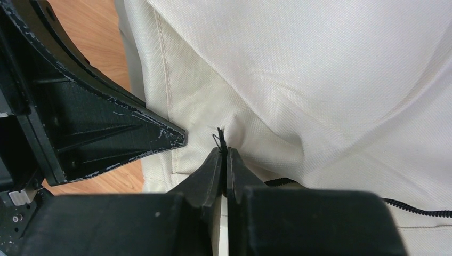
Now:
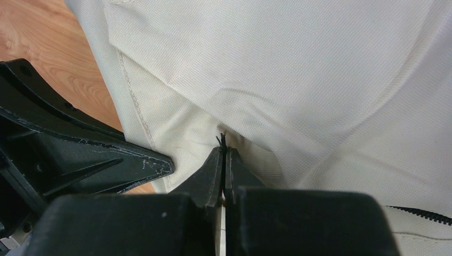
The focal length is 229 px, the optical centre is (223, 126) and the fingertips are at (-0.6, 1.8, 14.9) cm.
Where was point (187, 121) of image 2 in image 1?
[212, 97]
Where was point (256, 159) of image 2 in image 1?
[273, 147]
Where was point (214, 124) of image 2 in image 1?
[238, 105]
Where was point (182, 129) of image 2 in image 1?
[204, 105]
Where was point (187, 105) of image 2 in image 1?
[217, 82]
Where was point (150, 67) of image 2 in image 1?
[187, 37]
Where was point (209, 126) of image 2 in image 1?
[232, 106]
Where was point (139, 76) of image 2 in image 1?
[176, 46]
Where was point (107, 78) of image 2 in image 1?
[140, 42]
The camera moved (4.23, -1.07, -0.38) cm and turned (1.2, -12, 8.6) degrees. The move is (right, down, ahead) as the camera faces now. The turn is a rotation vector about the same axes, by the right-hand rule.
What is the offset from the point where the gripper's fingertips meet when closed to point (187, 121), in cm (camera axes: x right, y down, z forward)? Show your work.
Same point in image 1: (212, 97)
Lens distortion: small
With the camera's turn undone = (212, 97) rotated by (-1.2, 12, -8.6) degrees = (256, 100)
Shift in x = 256 − 187 = 69 px
Pixels from centre = 256 − 223 = 33 px
Depth = (focal length × move right − pixels from centre × move ahead) / shift = (229 × 4.23 − 33 × (-0.38)) / 69 = (968.67 − (-12.54)) / 69 = 981.21 / 69 = 14.2 cm
Right of the camera = (x − centre x) × depth / focal length = (187 − 223) × 14.2 / 229 = -2.2 cm
Down from the camera = (y − centre y) × depth / focal length = (121 − 126) × 14.2 / 229 = -0.3 cm
Offset = (right, down, depth) − fingertips = (-2.2, -0.3, 14.2) − (-0.6, 1.8, 14.9) = (-1.6, -2.1, -0.7) cm
Is that point where the fingertips would close? no
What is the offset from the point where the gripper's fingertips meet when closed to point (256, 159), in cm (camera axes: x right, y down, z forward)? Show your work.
Same point in image 1: (273, 147)
Lens distortion: small
With the camera's turn undone = (273, 147) rotated by (-1.2, 12, -8.6) degrees = (330, 141)
Shift in x = 330 − 256 = 74 px
Pixels from centre = 330 − 223 = 107 px
Depth = (focal length × move right − pixels from centre × move ahead) / shift = (229 × 4.23 − 107 × (-0.38)) / 74 = (968.67 − (-40.66)) / 74 = 1009.33 / 74 = 13.6 cm
Right of the camera = (x − centre x) × depth / focal length = (256 − 223) × 13.6 / 229 = 2.0 cm
Down from the camera = (y − centre y) × depth / focal length = (159 − 126) × 13.6 / 229 = 2.0 cm
Offset = (right, down, depth) − fingertips = (2.0, 2.0, 13.6) − (-0.6, 1.8, 14.9) = (2.6, 0.2, -1.3) cm
Is that point where the fingertips would close? maybe
